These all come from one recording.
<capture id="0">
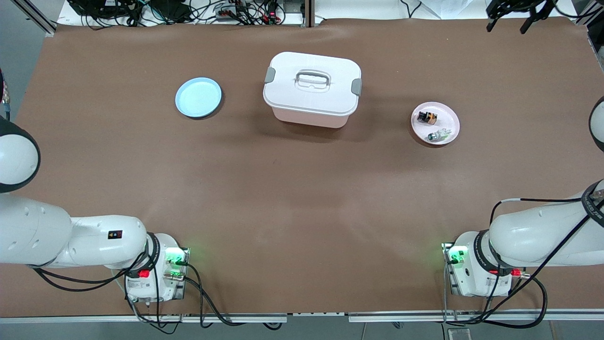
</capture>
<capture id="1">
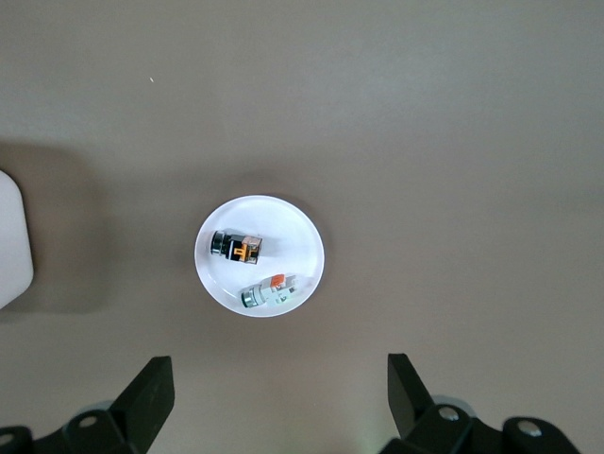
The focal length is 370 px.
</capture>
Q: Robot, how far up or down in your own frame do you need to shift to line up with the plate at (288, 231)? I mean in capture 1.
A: 1.2cm up
